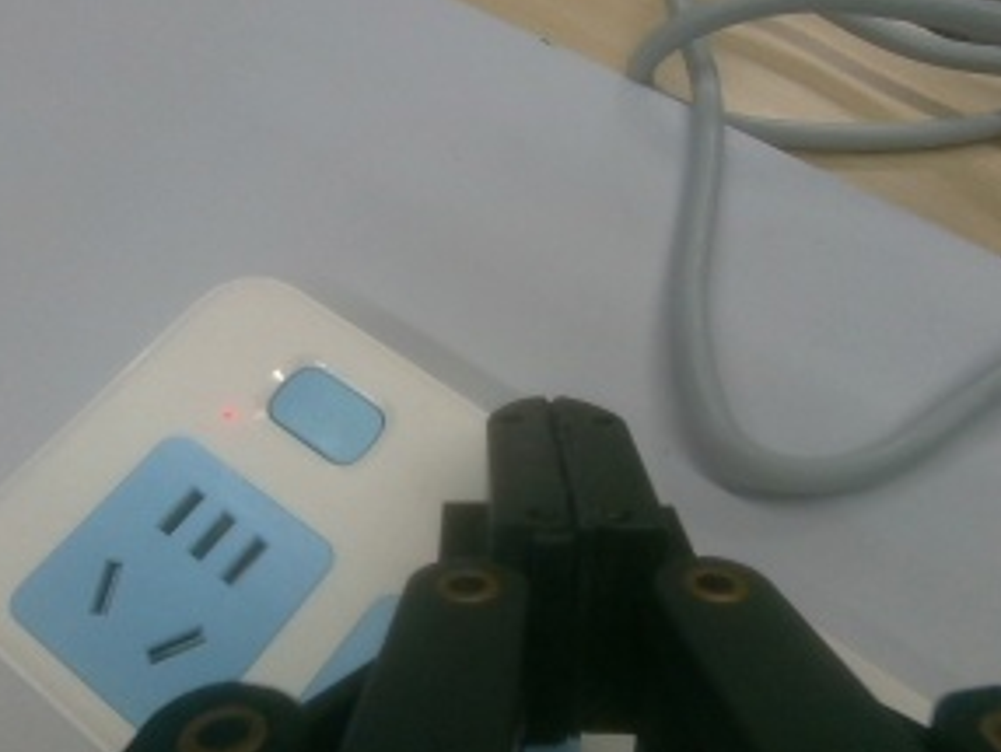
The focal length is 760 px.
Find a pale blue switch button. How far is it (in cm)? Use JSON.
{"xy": [320, 410], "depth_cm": 12.0}
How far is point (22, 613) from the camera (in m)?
0.106
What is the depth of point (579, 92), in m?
0.193
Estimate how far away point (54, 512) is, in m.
0.112
